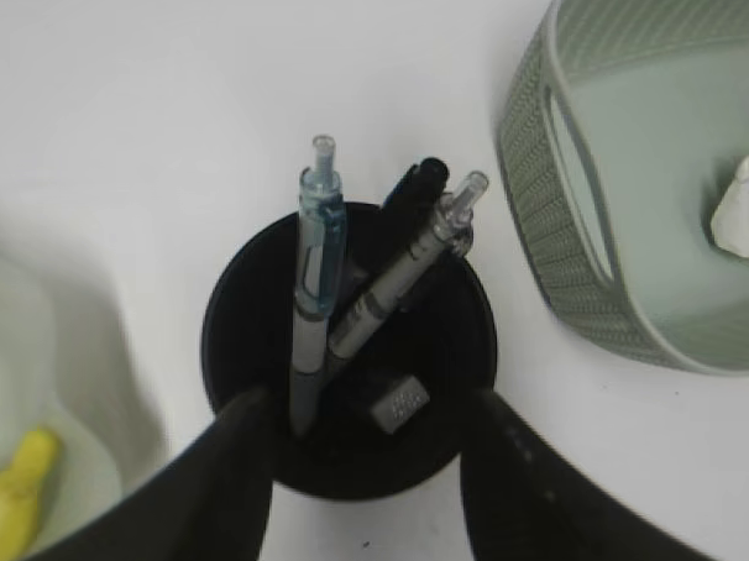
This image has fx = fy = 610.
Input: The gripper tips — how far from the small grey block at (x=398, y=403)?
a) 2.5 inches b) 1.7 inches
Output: a
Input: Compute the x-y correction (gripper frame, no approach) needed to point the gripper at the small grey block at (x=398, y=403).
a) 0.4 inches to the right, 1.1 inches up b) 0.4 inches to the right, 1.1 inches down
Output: b
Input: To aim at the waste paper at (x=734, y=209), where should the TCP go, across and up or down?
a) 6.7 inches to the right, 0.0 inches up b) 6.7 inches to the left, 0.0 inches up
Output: a
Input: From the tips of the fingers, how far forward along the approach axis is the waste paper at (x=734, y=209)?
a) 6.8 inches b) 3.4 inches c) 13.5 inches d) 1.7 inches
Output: a
